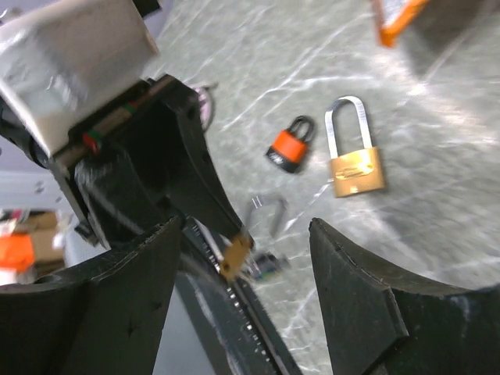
To back away from the brass padlock seen at [356, 169], should the gripper move toward the right or left side of the image?
Left
Would a gripper nudging the brass padlock seen at [356, 169] straight to the image's closest side edge push it left or right?
Right
